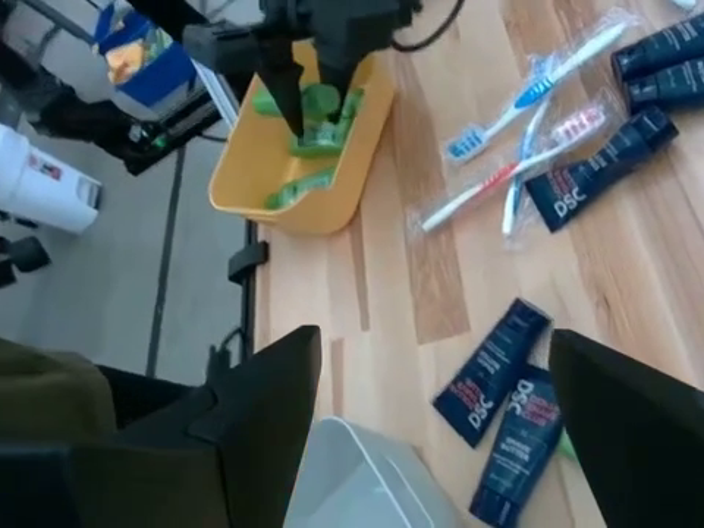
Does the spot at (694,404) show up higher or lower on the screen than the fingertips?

The spot at (694,404) is lower in the photo.

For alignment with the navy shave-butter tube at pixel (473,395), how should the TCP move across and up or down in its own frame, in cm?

Shift 4.5 cm right and 14.2 cm down.

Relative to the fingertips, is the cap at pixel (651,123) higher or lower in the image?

The cap at pixel (651,123) is higher in the image.

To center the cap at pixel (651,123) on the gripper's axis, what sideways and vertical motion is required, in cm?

It's 15.7 cm right and 3.4 cm up in the gripper's frame.

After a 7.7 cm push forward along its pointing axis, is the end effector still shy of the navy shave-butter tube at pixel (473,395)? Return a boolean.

true

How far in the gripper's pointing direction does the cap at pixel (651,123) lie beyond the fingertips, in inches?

Around 8.8 in forward.

